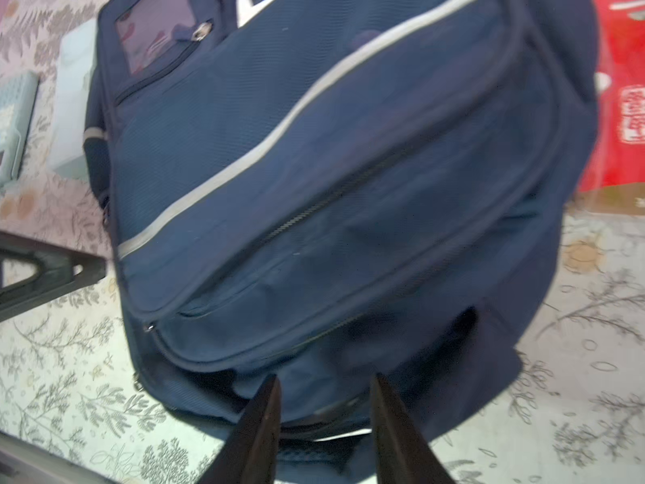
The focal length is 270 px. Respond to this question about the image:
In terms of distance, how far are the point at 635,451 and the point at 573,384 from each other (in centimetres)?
3.6

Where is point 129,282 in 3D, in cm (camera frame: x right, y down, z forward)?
(-10.7, 2.1, 15.1)

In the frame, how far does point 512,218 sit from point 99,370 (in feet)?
1.14

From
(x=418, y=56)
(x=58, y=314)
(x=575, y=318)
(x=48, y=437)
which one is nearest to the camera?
(x=418, y=56)

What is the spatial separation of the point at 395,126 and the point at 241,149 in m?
0.08

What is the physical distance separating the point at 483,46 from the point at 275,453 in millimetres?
154

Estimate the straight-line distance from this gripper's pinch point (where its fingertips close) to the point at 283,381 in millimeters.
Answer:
40

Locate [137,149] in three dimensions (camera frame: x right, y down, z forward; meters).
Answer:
(-0.121, -0.057, 0.177)

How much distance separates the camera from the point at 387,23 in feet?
0.38

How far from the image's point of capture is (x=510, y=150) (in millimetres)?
98

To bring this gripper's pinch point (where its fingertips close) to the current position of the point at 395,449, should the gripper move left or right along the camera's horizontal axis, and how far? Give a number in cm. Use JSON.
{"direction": "right", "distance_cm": 1.7}

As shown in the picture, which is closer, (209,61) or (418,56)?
(418,56)

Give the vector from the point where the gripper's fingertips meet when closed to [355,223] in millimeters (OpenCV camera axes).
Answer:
(13, -55, 10)

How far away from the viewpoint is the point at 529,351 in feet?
0.54

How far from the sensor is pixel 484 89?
3.83 inches

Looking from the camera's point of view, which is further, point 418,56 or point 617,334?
point 617,334

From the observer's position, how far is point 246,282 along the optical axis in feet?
0.41

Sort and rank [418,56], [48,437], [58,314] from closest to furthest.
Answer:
1. [418,56]
2. [48,437]
3. [58,314]

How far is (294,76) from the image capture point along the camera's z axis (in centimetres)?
14.1

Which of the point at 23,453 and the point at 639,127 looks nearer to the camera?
the point at 639,127

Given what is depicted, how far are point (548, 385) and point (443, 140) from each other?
6.06 inches

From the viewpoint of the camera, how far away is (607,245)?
0.531 feet

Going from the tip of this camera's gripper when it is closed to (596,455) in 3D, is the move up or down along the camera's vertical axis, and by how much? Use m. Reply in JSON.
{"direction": "down", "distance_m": 0.059}

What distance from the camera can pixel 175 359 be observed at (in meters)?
0.15

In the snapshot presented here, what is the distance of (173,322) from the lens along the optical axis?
0.15m

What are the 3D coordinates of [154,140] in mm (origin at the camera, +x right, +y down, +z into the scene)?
(-107, -60, 172)

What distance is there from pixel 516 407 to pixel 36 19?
0.78 metres
